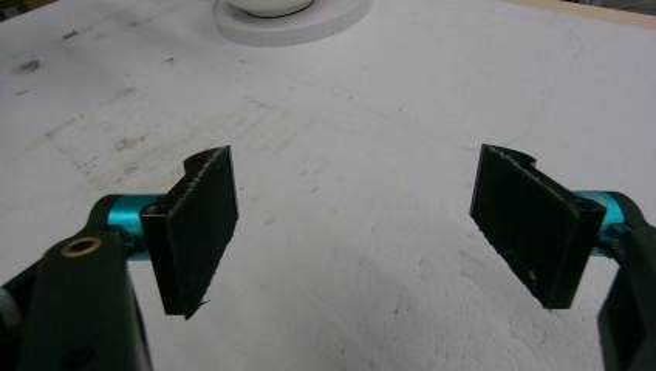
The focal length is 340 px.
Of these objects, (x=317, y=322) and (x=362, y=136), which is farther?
(x=362, y=136)

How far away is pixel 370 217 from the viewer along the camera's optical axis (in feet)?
0.578

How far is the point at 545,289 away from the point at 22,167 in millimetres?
311

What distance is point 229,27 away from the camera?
0.322 m

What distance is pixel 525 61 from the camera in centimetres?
25.2

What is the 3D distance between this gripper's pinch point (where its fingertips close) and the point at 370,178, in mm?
83

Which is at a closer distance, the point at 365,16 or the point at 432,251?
the point at 432,251

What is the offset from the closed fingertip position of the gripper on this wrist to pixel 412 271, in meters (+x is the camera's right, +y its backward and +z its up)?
(0.030, -0.042, -0.033)

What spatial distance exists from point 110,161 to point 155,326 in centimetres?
13.3

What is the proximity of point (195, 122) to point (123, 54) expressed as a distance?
0.164 meters

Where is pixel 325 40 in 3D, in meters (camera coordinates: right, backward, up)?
(-0.002, -0.305, 0.131)

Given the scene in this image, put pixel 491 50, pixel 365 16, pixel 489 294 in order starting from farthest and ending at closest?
pixel 365 16, pixel 491 50, pixel 489 294

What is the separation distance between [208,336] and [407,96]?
0.633 ft

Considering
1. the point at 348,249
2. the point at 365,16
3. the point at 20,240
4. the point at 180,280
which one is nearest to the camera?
the point at 180,280

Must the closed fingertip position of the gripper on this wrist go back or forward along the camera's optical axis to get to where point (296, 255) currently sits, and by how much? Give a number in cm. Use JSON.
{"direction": "forward", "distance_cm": 5.4}

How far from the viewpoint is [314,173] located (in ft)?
0.658

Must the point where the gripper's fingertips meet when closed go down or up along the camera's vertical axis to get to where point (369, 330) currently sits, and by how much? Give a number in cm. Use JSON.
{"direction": "down", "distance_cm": 5.4}

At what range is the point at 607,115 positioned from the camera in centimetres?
20.6

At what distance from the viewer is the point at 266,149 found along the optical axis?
0.219m

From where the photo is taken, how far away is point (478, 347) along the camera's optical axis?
0.431 ft

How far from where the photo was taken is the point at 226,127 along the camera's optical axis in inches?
9.40

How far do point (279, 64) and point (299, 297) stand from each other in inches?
8.17

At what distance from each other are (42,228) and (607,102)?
35.6 cm

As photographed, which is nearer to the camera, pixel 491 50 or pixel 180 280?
pixel 180 280

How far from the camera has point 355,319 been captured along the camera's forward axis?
14.4cm

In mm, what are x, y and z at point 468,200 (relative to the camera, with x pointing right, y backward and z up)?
(74, -177, -8)

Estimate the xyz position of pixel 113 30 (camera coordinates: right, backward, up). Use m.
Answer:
(-0.242, -0.378, 0.176)
